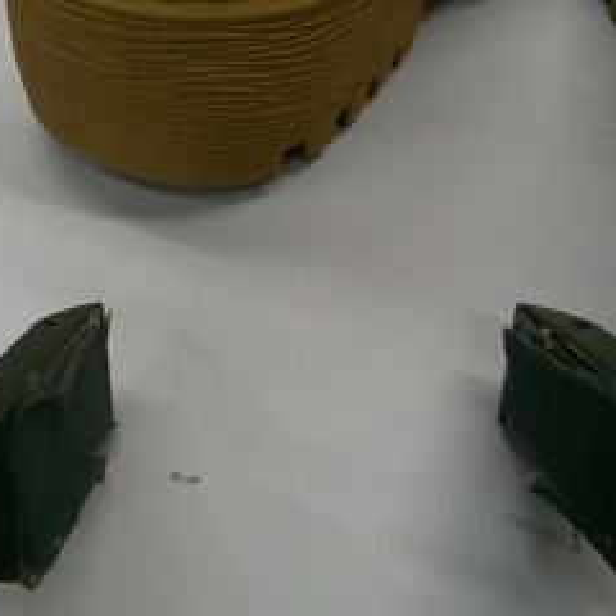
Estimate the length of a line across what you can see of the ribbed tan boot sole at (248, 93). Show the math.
True size ≈ 8.9 cm
Edge pixels: (29, 93), (373, 93)
Apparent size = 373 - 29 = 344 px
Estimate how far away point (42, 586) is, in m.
0.09
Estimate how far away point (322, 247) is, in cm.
13.1
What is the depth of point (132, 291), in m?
0.12
